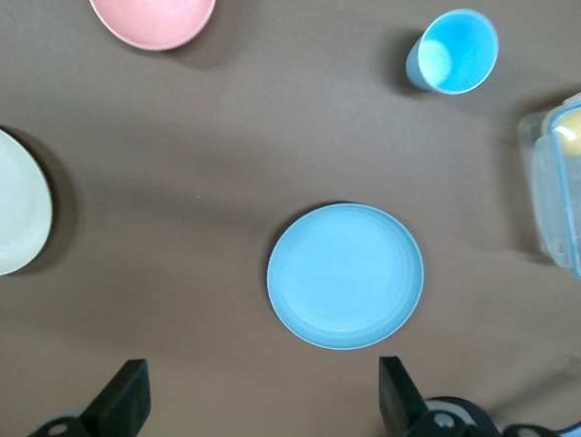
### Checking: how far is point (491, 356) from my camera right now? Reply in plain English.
I'd estimate 542 mm.

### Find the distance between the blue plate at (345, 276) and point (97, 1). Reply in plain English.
roughly 420 mm

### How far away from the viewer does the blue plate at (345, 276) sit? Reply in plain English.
513 mm or so.

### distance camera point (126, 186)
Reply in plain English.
Approximately 491 mm.

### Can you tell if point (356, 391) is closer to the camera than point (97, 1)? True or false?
False.

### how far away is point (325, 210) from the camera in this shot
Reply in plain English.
Maybe 490 mm.

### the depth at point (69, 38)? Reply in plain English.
It's 451 mm away.

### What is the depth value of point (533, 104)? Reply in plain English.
Depth: 461 mm.

